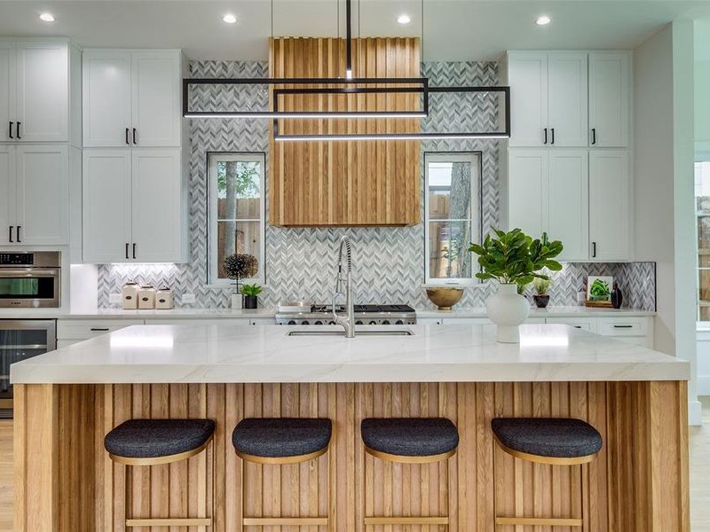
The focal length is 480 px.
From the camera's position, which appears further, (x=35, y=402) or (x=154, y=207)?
(x=154, y=207)

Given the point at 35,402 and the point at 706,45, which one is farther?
the point at 706,45

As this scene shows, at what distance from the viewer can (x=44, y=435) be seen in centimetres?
176

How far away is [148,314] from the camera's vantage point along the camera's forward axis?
13.0 feet

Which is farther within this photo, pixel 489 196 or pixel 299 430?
pixel 489 196

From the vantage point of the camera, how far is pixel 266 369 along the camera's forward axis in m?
1.75

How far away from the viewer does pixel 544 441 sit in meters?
1.79

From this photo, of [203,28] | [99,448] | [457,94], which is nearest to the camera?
[99,448]

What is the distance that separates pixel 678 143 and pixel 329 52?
9.42 feet

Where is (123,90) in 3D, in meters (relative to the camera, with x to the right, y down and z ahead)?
(-2.01, -1.53, 4.15)

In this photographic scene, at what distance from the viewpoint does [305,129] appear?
13.2ft

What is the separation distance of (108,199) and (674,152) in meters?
4.65

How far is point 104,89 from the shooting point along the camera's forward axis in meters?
4.15

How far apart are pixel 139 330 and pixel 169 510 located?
0.95 metres

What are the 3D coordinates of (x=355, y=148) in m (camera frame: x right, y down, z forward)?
(0.00, -1.00, 4.10)

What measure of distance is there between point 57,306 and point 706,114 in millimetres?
6226

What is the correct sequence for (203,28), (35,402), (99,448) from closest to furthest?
1. (35,402)
2. (99,448)
3. (203,28)

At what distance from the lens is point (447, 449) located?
1.82 metres

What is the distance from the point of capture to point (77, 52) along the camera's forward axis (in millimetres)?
4108

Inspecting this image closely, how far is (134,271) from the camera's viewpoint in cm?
446

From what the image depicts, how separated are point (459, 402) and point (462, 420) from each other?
3.0 inches

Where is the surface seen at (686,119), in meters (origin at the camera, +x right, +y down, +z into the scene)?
(2.59, -1.15, 3.85)

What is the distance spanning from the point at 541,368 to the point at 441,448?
47cm
